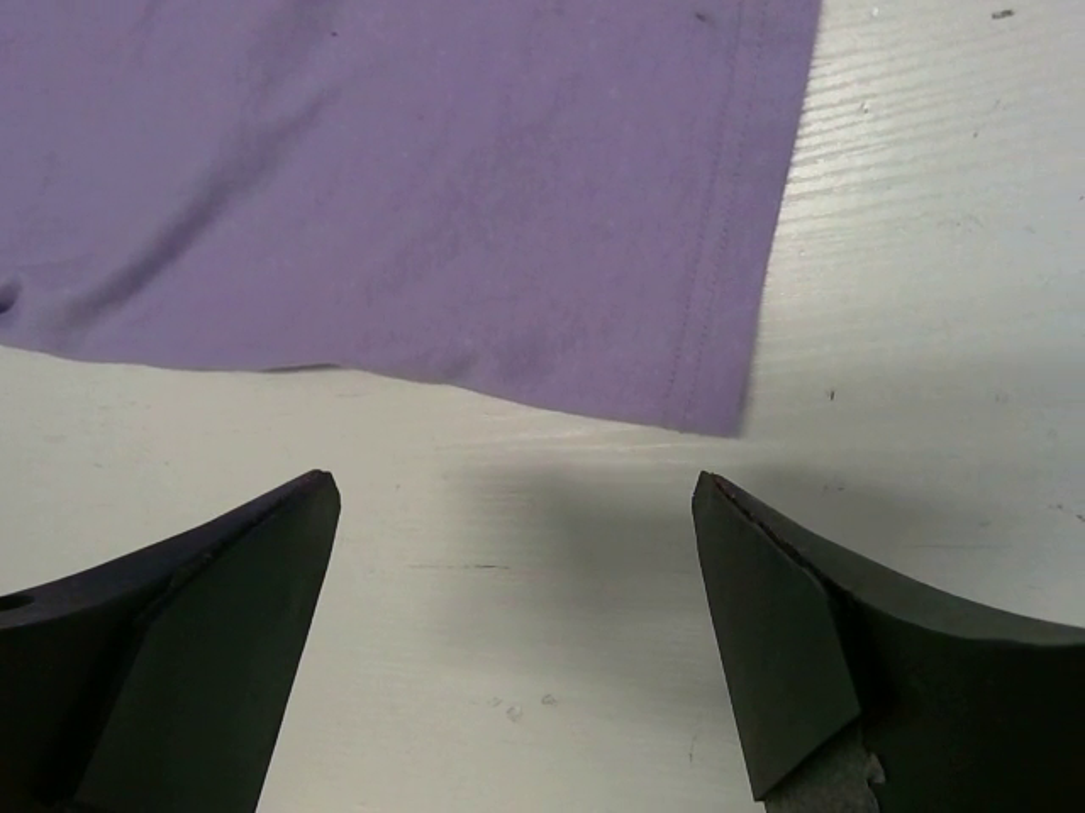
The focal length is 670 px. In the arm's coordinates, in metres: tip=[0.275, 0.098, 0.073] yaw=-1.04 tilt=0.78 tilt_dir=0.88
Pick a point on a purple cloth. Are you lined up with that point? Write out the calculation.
Purple cloth: pixel (511, 199)
Spot straight below the gripper: (587, 438)
Error right in the picture ≈ -0.025 m
Error up in the picture ≈ 0.072 m
Picture right, in the arm's axes = (cos(yaw), sin(yaw)) = (cos(-1.04), sin(-1.04)) = (0.506, -0.862)
Picture up, in the arm's axes = (-sin(yaw), cos(yaw)) = (0.862, 0.506)
Move = error right × picture right + error up × picture up = -0.025 × (0.506, -0.862) + 0.072 × (0.862, 0.506) = (0.049, 0.058) m
New position = tip + move = (0.275, 0.098) + (0.049, 0.058) = (0.324, 0.156) m
Length of the move = √(0.049² + 0.058²) = 0.076 m
Lined up (within 0.02 m)? 0.076 ≥ 0.02, so no
